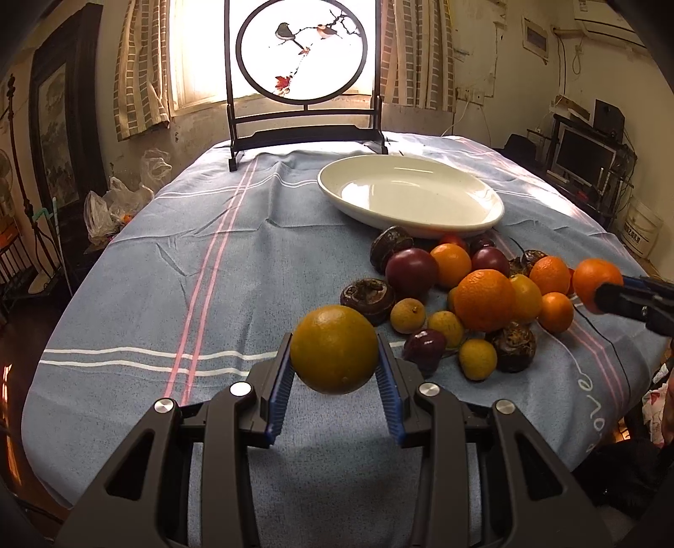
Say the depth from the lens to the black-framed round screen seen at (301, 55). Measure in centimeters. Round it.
41 cm

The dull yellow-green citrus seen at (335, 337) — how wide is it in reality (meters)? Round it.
0.03 m

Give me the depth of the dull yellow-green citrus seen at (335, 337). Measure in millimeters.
92 mm

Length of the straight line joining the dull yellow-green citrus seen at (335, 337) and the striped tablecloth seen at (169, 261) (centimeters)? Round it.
23 cm

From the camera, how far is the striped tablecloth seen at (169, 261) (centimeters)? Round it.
24 cm

